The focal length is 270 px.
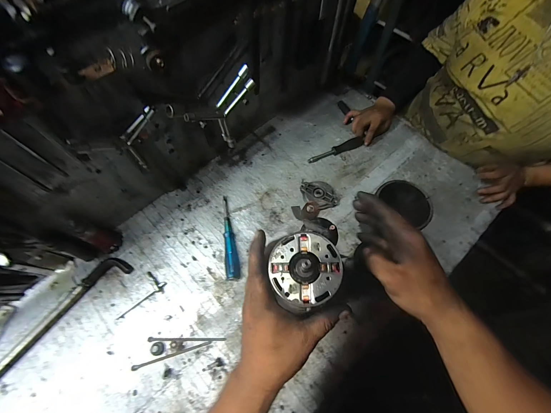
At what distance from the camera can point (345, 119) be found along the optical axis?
2.380 feet

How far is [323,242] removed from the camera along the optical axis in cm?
28.0

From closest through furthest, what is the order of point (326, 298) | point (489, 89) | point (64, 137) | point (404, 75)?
1. point (326, 298)
2. point (64, 137)
3. point (489, 89)
4. point (404, 75)

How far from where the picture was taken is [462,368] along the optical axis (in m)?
0.289

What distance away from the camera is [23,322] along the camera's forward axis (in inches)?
20.98

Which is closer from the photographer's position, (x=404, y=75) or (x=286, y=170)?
(x=286, y=170)

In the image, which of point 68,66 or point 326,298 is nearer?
point 326,298

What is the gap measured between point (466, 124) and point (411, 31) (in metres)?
0.852

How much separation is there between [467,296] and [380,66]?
1.407m

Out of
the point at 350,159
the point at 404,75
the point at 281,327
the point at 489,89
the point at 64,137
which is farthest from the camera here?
the point at 404,75

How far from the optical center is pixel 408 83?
131.5cm

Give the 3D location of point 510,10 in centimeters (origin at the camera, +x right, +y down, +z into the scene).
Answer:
(43.4, -36.1, 49.2)

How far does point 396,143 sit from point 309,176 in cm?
25.6

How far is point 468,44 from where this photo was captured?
54.4cm

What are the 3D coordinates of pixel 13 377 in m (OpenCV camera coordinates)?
(-0.480, 0.314, 0.488)

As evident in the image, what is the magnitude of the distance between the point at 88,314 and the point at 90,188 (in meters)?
0.259

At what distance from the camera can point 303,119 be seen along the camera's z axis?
0.741m

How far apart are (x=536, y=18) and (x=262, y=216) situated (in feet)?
2.036

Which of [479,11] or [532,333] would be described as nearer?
[479,11]

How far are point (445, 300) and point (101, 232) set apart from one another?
605mm

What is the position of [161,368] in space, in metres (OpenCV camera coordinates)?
(-0.212, 0.302, 0.496)

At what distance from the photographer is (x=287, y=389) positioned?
483 millimetres

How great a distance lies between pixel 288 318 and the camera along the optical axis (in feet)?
0.984
